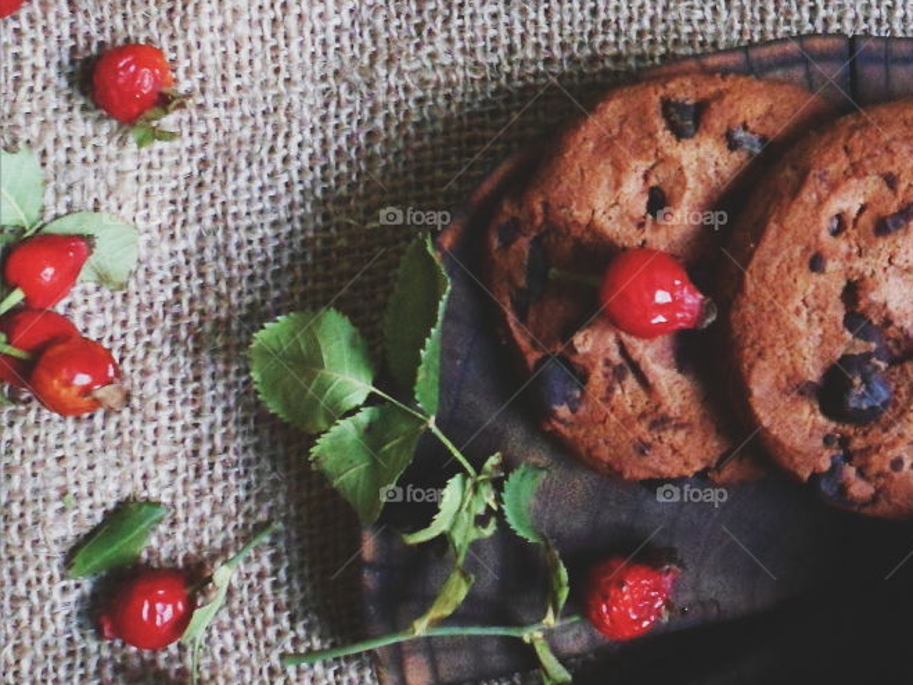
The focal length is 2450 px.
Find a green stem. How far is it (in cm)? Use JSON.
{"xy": [424, 635], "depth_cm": 46.4}
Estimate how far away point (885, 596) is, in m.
0.478
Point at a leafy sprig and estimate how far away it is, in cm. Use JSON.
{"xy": [388, 445], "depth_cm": 45.7}
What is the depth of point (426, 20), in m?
0.491
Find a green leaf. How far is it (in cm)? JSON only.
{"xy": [417, 323], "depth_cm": 45.8}
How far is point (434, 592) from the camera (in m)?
0.466
